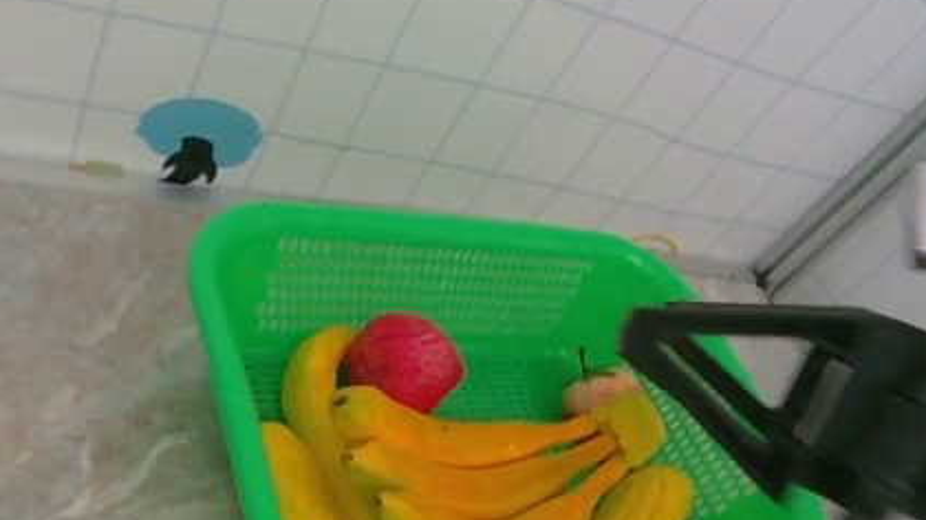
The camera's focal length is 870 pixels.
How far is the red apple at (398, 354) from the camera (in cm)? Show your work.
True size ~ 6.7 cm
Edges: (357, 337), (459, 379)
Apparent size = sqrt((459 - 357)**2 + (379 - 337)**2) = 110 px
Distance = focal length * true size / apparent size = 870 * 6.7 / 110 = 53.0 cm
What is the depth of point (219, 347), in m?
0.42
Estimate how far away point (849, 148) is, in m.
0.81
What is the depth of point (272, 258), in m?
0.51
